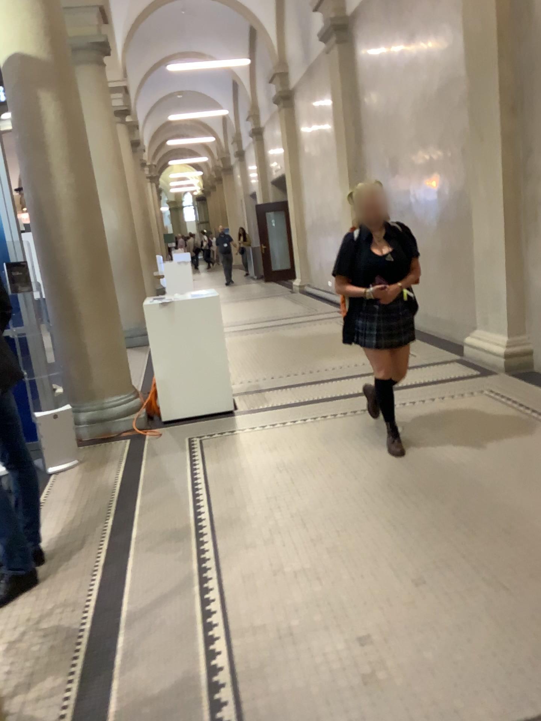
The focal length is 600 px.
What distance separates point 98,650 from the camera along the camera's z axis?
2213 mm

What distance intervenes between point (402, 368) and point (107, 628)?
2333mm

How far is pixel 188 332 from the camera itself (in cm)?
472

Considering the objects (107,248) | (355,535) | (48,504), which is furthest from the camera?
(107,248)

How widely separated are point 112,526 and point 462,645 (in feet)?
6.18

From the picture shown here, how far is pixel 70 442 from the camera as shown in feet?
13.7

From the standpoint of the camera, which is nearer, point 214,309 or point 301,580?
point 301,580

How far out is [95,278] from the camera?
15.5 ft

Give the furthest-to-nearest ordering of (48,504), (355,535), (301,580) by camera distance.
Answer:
(48,504)
(355,535)
(301,580)

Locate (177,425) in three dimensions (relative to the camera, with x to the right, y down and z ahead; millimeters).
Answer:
(-762, 542, 4820)

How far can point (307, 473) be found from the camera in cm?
359

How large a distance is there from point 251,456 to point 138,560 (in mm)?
1319

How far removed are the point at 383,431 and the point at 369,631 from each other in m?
2.10

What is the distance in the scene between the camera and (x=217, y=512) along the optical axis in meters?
3.20

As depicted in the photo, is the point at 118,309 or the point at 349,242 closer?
the point at 349,242

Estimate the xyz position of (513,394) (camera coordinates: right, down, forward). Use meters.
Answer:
(1.85, 0.28, 4.57)

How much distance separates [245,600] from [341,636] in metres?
0.45

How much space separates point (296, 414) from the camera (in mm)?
4730

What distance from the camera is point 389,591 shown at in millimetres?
2361

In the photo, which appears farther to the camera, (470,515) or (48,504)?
(48,504)

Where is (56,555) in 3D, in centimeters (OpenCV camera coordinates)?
(-106, 97, 294)

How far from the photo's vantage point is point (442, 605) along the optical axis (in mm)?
2242

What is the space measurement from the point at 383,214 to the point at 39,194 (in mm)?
2401
